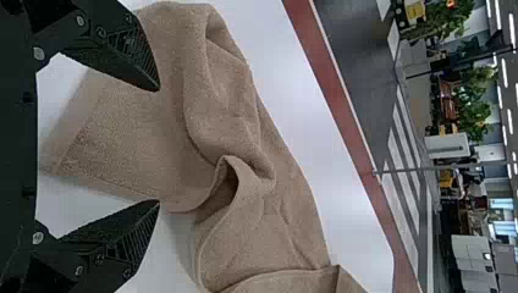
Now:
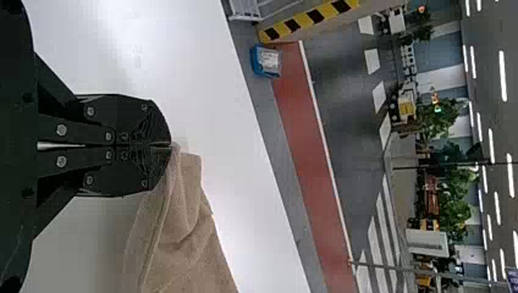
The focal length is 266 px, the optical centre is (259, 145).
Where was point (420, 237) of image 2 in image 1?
[440, 142]
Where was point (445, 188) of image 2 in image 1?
[461, 92]
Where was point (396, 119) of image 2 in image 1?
[404, 24]
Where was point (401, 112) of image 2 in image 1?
[409, 16]
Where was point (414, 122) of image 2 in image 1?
[424, 24]
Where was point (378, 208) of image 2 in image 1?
[395, 120]
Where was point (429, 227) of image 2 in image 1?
[448, 131]
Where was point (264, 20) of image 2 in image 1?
out of view
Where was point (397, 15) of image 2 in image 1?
out of view
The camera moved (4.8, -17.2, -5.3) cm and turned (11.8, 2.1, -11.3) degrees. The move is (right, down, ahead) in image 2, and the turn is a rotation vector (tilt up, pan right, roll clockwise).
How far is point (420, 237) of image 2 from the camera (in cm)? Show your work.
In image 1: (440, 142)
Lens distortion: small
Corrected for the turn = (440, 142) rotated by (-11.8, -2.1, 11.3) degrees = (423, 232)
Shift in y = 232 − 237 = -5 px, too small to triangulate
Estimated depth ≈ 650.1 cm
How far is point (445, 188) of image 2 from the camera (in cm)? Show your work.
In image 1: (461, 92)
Lens distortion: small
Corrected for the turn = (461, 92) rotated by (-11.8, -2.1, 11.3) degrees = (446, 186)
Shift in y = 186 − 188 = -2 px, too small to triangulate
Estimated depth ≈ 1012.2 cm
